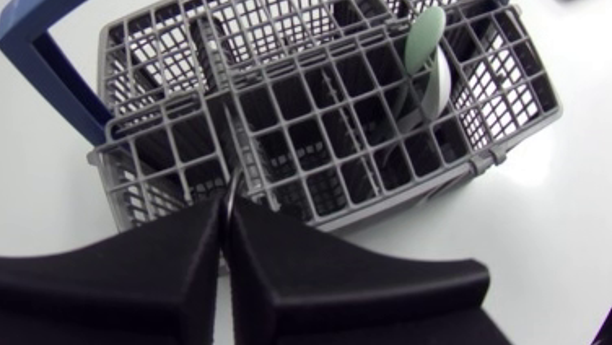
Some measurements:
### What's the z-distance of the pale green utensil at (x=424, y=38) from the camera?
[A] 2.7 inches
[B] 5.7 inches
B

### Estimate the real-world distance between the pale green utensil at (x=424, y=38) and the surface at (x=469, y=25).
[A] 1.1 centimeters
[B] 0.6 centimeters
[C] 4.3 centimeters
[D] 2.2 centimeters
C

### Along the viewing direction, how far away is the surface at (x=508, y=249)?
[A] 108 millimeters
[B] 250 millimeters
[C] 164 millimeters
B

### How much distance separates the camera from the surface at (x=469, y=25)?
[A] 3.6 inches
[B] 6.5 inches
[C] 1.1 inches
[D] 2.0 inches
B

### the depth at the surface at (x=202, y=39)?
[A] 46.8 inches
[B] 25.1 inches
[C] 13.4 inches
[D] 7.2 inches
D

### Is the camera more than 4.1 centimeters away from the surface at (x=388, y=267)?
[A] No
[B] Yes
B

